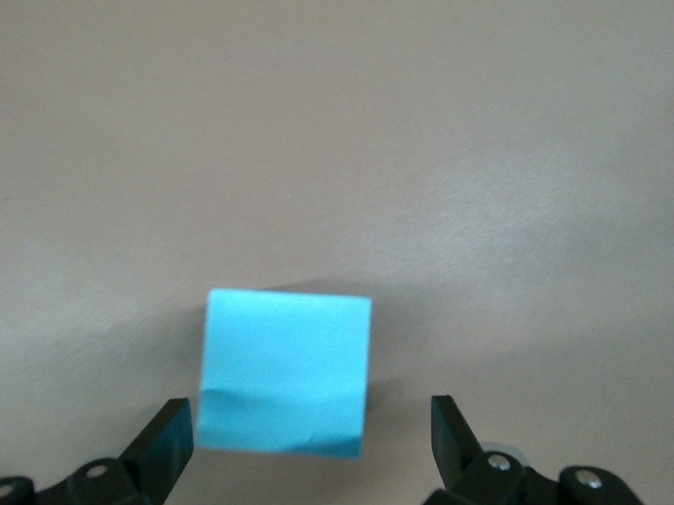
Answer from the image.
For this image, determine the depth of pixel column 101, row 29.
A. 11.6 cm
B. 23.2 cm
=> B
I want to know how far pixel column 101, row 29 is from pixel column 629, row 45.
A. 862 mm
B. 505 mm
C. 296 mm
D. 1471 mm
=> C
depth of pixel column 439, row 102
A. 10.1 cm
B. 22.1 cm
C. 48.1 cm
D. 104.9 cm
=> B
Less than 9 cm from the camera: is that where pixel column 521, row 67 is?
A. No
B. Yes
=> A
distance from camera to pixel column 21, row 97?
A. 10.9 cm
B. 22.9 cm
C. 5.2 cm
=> B
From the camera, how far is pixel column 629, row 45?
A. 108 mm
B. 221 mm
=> B
